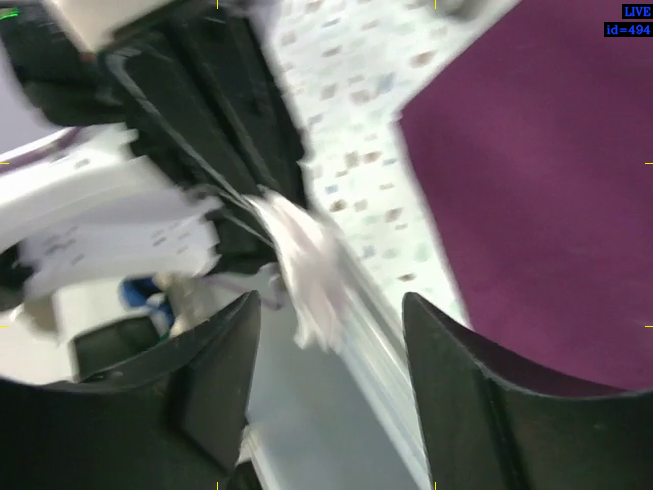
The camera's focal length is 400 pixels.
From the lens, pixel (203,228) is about 499 mm away.
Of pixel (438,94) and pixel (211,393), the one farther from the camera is pixel (438,94).
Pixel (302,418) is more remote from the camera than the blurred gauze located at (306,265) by 522 mm.
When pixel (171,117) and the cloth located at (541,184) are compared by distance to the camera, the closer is pixel (171,117).
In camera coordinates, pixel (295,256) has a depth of 168 mm.
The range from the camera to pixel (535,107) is 311 mm.
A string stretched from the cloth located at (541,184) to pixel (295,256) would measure 239 mm.
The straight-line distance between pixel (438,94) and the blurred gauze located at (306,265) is 286 mm.
